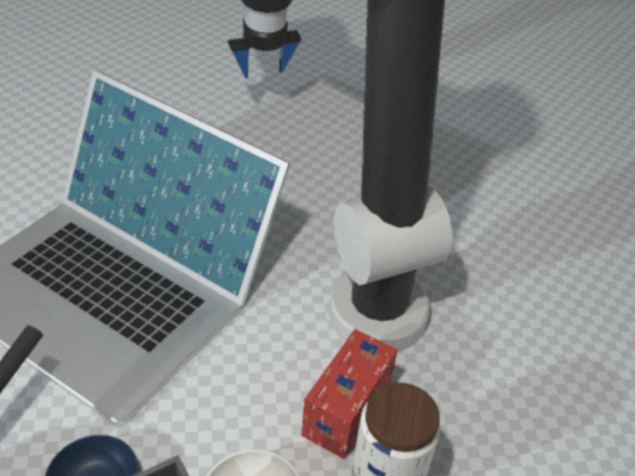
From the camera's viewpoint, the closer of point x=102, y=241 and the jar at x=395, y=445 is the jar at x=395, y=445.
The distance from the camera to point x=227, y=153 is one hundred three centimetres.
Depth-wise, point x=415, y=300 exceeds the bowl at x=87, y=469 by eighteen centimetres.
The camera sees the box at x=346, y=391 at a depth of eighty-nine centimetres.
